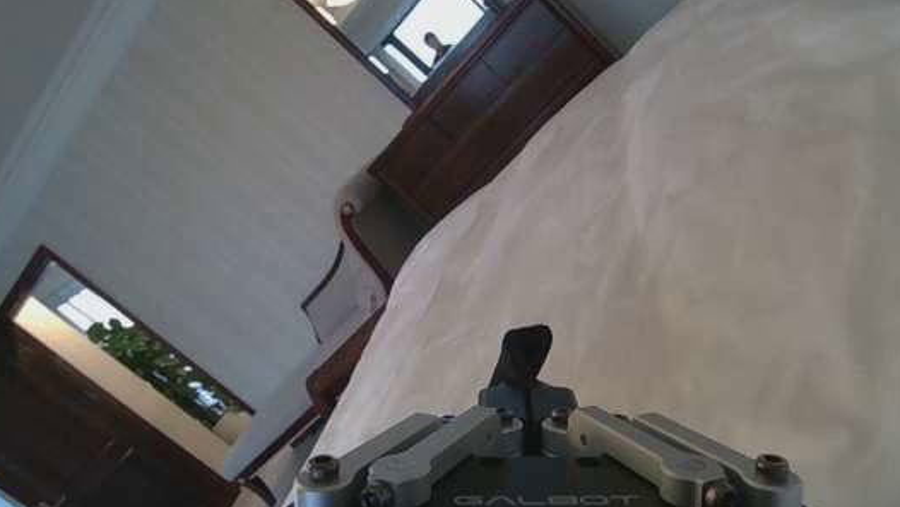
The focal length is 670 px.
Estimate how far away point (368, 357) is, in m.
1.19
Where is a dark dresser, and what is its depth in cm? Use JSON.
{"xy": [538, 55], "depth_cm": 287.9}
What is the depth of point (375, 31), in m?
3.37
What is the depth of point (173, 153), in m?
3.82
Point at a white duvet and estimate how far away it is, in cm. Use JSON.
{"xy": [774, 235], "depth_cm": 41.1}
